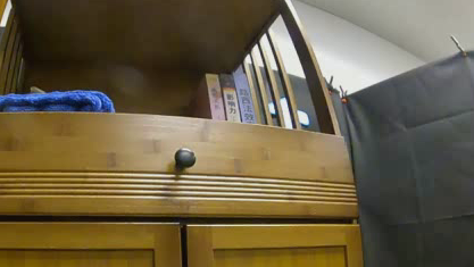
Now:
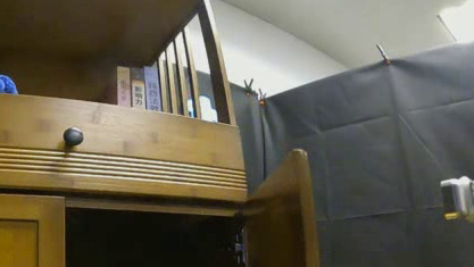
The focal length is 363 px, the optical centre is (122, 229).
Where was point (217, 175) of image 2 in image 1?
[329, 191]
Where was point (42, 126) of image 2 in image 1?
[149, 147]
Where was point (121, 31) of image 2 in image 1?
[203, 36]
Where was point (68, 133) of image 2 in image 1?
[179, 154]
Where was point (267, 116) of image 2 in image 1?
[351, 114]
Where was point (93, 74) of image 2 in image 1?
[179, 83]
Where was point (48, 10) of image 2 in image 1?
[126, 19]
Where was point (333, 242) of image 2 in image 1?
[426, 246]
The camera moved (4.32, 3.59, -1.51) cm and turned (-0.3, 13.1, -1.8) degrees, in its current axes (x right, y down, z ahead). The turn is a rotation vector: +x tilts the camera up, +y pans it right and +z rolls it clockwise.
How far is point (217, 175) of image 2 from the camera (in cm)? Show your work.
Match in image 1: (329, 191)
Lens distortion: too large to triangulate
Estimated depth ≈ 53.6 cm
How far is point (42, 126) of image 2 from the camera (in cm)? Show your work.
Match in image 1: (149, 147)
Lens distortion: too large to triangulate
Estimated depth ≈ 46.3 cm
